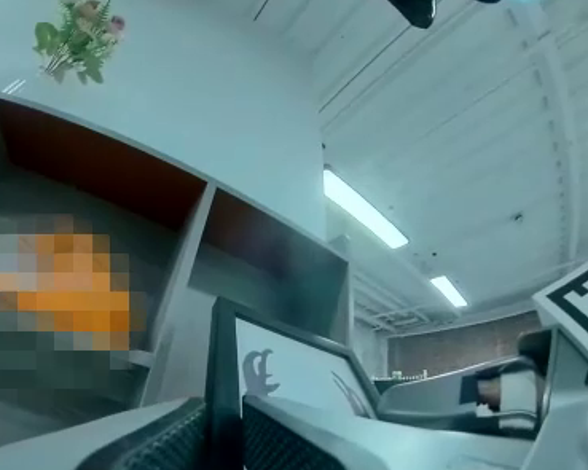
> Let me know the depth of the point at (74, 231).
24.0 cm.
> What's the distance from my viewpoint to the point at (322, 121)?
189.6 cm.
> Kindly provide the distance between the point at (419, 346) and the point at (199, 185).
560.0 cm.
